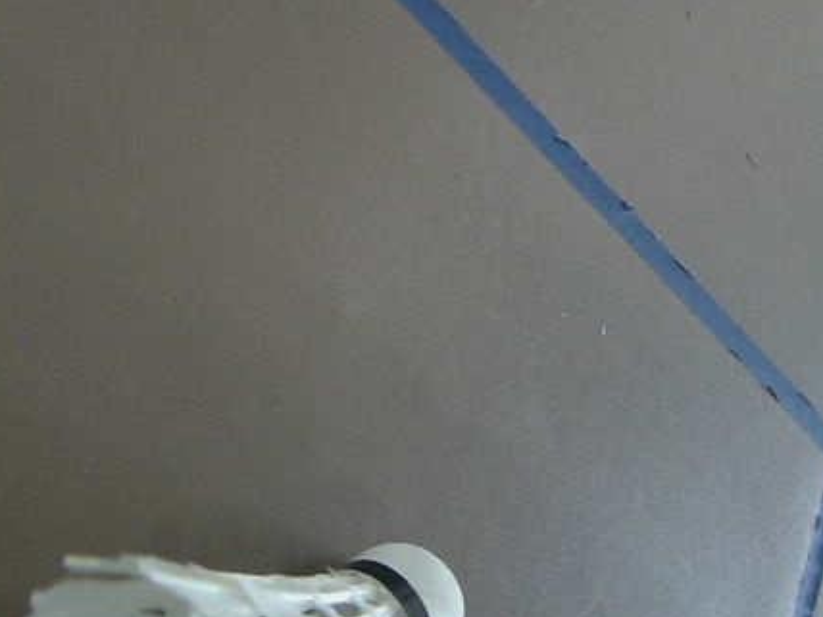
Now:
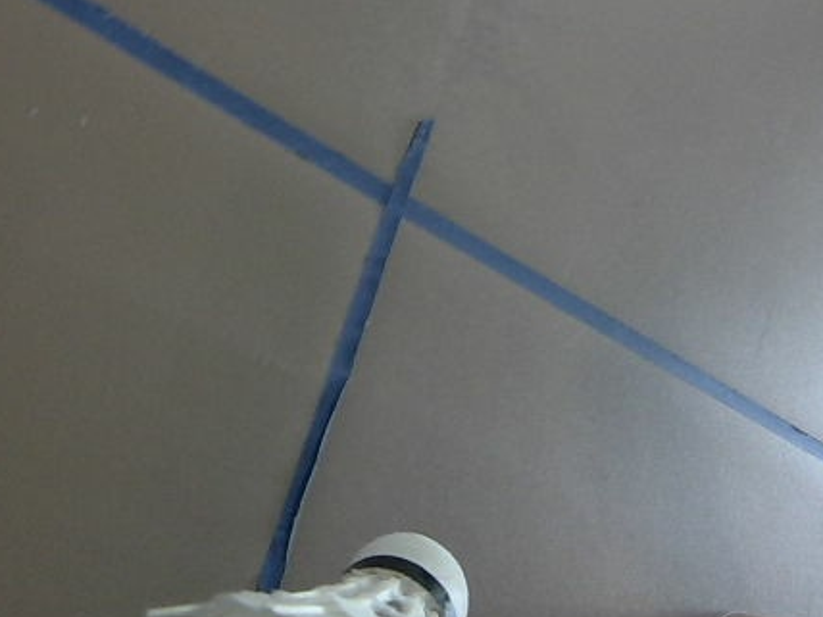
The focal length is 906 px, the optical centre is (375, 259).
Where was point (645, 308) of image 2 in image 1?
out of view
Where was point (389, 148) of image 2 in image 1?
out of view
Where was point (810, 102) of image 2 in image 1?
out of view
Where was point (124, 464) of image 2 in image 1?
out of view
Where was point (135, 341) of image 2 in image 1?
[628, 604]
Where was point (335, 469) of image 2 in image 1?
out of view
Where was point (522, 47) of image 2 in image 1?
out of view
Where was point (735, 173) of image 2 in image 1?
out of view
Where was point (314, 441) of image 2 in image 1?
out of view
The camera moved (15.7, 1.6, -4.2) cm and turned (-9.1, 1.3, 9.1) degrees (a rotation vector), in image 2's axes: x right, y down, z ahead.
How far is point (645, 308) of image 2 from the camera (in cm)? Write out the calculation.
In image 1: out of view, so can't triangulate
Depth by eye ≈ 45.6 cm
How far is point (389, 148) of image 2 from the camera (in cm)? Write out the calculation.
In image 1: out of view, so can't triangulate
Depth by eye ≈ 37.6 cm
